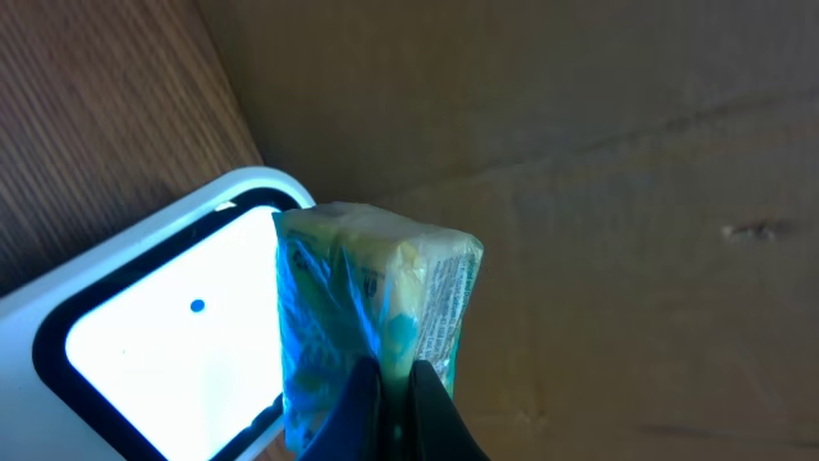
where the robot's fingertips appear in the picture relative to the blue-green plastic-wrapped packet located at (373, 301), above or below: Below
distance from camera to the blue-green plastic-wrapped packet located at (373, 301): 9 centimetres
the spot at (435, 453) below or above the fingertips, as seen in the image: Below
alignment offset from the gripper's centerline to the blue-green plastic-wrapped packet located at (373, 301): Left 1 centimetre; up 2 centimetres
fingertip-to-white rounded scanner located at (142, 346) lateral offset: Left 8 centimetres
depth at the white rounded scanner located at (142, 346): 12 centimetres
